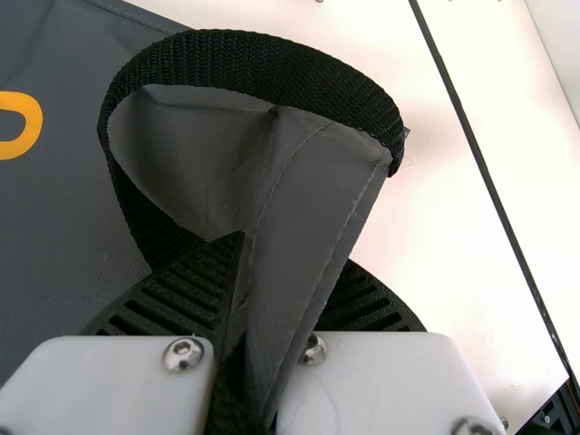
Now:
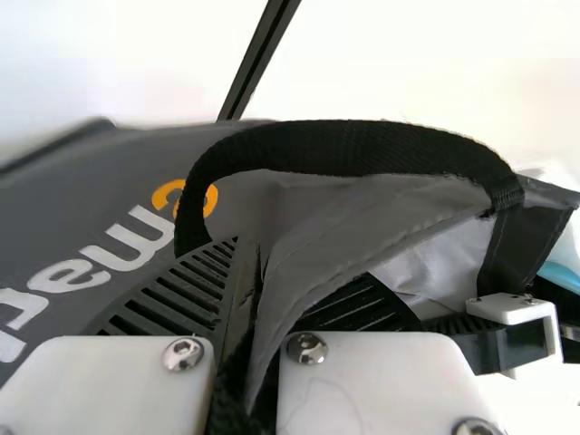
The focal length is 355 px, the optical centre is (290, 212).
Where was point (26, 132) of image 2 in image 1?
out of view
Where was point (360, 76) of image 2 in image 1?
out of view
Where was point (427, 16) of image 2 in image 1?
out of view
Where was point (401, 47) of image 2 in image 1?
out of view
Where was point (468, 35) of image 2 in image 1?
out of view
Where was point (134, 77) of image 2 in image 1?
out of view
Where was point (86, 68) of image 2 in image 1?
out of view
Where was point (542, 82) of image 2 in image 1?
out of view
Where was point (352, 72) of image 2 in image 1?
out of view
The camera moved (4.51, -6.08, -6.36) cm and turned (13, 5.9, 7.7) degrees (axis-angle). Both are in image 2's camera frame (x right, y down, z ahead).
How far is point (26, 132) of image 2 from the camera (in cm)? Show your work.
In image 1: out of view, so can't triangulate
Estimated depth ≈ 34.8 cm
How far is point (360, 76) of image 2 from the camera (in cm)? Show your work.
In image 1: out of view, so can't triangulate
Estimated depth ≈ 58.8 cm
